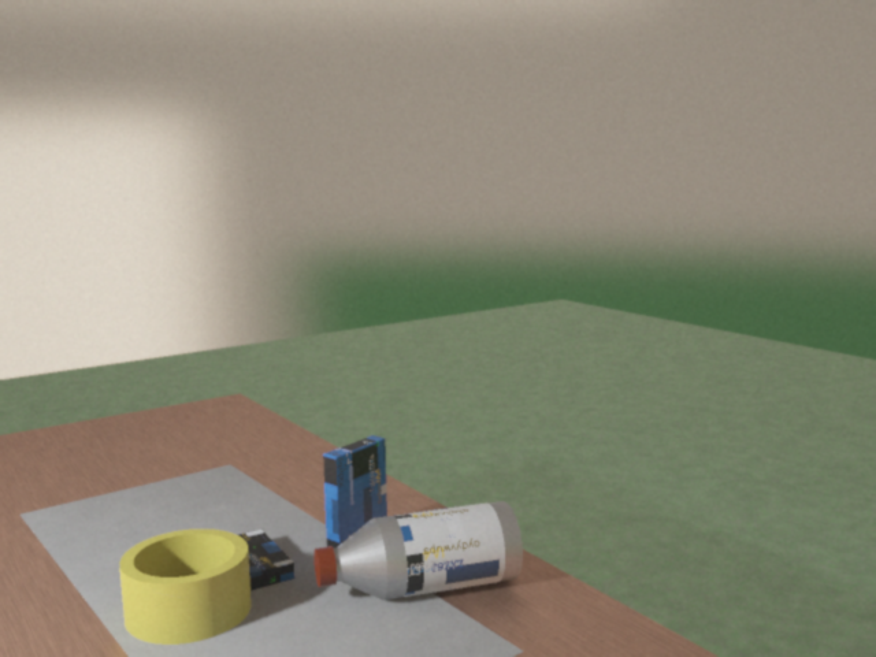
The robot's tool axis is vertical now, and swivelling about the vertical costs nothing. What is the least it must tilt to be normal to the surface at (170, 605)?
90 deg
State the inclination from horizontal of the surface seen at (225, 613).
90 deg
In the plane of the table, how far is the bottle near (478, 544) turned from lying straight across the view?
17 deg
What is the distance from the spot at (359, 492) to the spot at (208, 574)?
0.178 metres
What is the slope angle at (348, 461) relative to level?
89 deg
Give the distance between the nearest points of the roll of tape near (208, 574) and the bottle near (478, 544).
0.051 metres
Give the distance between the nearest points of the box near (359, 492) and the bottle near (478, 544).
0.051 metres
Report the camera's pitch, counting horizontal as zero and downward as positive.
12 deg
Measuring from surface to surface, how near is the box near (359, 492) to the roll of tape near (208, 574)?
0.093 metres
